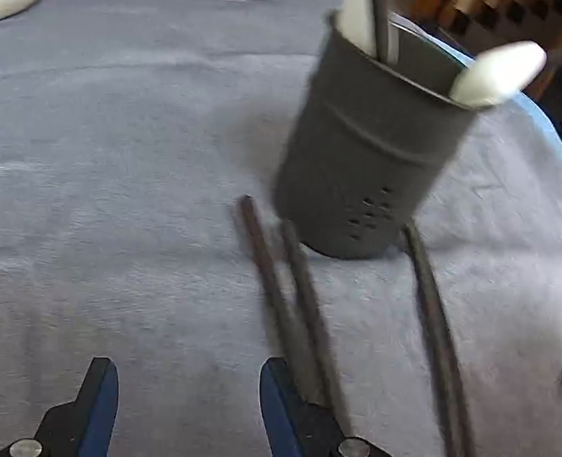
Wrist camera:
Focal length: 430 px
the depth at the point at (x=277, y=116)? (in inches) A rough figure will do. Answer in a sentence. Along the camera's viewing axis, the point at (x=277, y=116) is 11 in out.
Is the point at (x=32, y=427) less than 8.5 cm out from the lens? No.
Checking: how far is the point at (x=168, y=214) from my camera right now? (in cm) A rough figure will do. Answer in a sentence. The camera is separated from the point at (x=168, y=214) by 19 cm.
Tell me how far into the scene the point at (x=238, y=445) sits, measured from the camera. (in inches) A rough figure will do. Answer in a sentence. The estimated depth of the point at (x=238, y=445) from the camera is 5 in.
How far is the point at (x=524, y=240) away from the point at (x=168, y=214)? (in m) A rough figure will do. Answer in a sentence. In the real scene, the point at (x=524, y=240) and the point at (x=168, y=214) are separated by 0.25 m, point to point.
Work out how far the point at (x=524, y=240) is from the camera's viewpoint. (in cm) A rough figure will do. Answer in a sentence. In this image, the depth of the point at (x=524, y=240) is roughly 28 cm.
